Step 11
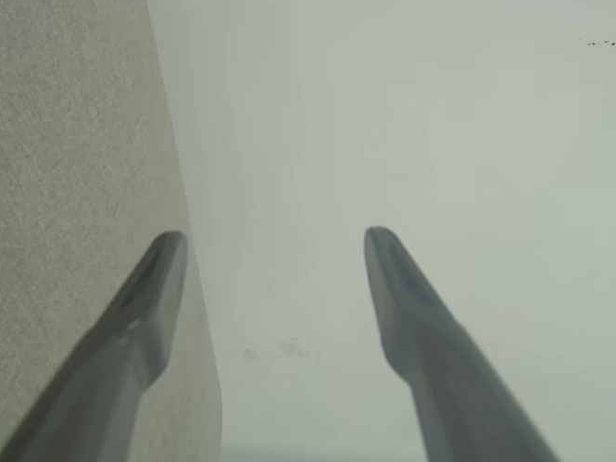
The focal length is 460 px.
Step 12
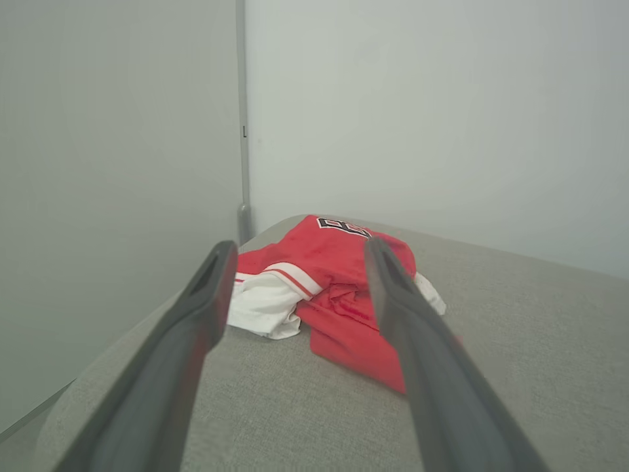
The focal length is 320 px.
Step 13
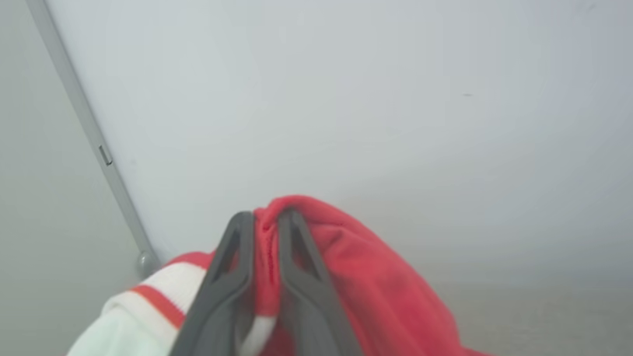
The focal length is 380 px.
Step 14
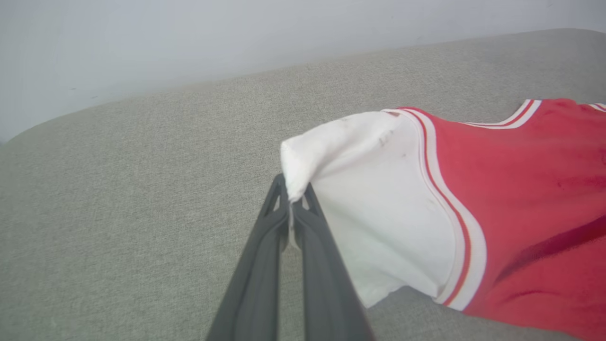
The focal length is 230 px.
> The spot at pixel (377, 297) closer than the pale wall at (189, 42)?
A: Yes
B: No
A
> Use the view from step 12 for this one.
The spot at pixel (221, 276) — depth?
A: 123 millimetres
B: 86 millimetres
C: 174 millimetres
B
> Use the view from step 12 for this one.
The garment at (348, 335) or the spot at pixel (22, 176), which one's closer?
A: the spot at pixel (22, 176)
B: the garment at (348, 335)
B
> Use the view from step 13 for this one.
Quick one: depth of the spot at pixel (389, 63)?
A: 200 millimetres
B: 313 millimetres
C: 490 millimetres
C
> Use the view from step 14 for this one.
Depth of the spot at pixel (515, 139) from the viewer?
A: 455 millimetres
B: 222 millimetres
B
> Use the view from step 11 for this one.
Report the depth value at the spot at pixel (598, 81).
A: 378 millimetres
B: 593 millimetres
B
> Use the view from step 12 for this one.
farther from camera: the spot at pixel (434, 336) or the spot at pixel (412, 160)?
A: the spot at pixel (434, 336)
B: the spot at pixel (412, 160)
B
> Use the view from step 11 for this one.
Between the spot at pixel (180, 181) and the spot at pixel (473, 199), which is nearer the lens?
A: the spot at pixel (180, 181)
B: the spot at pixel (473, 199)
A
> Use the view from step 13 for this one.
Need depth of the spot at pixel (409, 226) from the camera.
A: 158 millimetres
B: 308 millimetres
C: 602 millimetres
C
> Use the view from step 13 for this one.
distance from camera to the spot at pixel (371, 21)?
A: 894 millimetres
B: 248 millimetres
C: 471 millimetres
C
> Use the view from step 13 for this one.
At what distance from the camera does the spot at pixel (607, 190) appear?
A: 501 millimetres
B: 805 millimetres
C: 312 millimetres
A
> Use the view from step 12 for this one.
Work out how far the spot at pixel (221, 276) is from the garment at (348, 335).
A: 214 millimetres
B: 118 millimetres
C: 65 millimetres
A
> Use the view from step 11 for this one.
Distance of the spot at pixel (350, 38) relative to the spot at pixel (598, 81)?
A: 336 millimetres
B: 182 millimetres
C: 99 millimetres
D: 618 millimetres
A
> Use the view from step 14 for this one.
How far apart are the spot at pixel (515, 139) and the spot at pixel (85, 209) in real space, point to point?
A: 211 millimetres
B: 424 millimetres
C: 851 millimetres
B
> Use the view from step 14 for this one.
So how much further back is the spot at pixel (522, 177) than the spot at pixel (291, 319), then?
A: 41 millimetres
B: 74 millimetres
A
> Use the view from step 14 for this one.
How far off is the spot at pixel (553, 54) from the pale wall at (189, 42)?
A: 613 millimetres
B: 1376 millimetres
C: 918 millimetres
A
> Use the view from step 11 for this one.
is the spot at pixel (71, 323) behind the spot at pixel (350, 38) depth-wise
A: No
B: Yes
A
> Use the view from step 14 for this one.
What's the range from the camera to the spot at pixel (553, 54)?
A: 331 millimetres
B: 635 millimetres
A
